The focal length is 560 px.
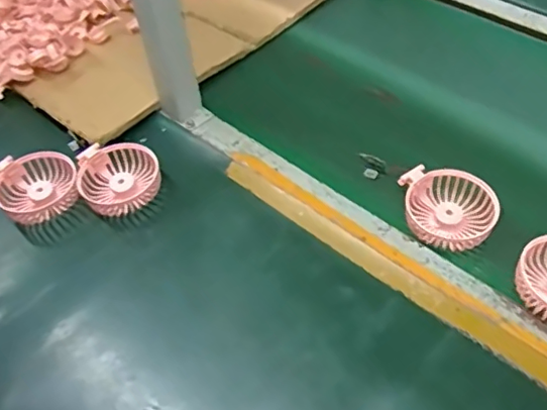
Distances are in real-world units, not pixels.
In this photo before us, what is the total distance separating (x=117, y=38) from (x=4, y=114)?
7.42 inches

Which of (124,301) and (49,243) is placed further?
(49,243)

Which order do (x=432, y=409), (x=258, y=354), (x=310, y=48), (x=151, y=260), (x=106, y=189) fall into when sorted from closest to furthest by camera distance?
(x=432, y=409) < (x=258, y=354) < (x=151, y=260) < (x=106, y=189) < (x=310, y=48)

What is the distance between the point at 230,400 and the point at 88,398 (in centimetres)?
12.5

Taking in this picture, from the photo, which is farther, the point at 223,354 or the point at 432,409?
the point at 223,354

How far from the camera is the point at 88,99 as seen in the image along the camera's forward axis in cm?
72.7

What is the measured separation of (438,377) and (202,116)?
41.7 cm

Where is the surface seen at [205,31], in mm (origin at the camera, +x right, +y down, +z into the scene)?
(-98, -248, 808)

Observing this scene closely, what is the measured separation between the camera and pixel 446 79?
0.765 m

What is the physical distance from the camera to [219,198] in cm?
62.5

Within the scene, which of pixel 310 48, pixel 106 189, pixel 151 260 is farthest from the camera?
pixel 310 48

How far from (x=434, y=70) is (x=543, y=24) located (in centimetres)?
16.7

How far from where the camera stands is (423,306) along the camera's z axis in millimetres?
532

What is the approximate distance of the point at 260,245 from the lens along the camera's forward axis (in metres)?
0.580

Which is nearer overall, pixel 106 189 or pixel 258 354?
pixel 258 354

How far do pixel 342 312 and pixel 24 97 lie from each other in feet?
1.634

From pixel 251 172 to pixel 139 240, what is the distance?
0.487 ft

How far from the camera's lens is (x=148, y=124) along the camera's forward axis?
27.78 inches

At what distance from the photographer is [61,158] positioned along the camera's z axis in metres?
0.649

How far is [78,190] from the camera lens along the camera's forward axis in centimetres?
62.9

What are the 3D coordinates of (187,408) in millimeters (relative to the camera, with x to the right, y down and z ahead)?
(-75, 176, 489)

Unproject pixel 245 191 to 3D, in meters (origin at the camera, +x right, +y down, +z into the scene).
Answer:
(-0.031, -0.015, 0.631)

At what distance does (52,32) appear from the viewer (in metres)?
0.758
